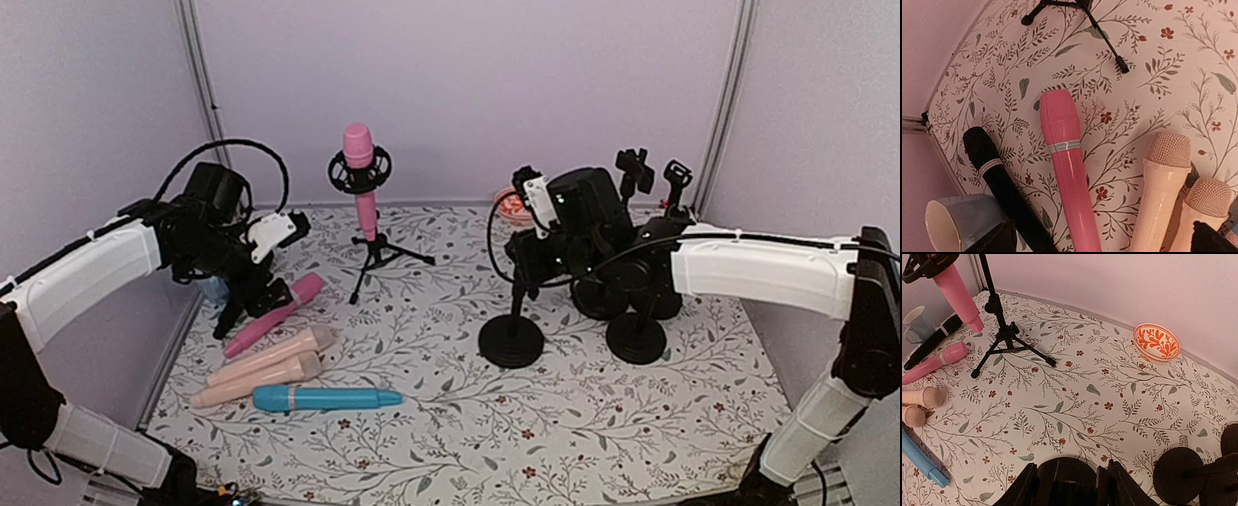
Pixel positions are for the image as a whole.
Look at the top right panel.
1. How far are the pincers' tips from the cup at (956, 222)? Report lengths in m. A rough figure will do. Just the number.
0.20
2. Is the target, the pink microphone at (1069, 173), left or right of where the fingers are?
left
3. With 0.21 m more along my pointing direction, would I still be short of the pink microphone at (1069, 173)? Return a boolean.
false
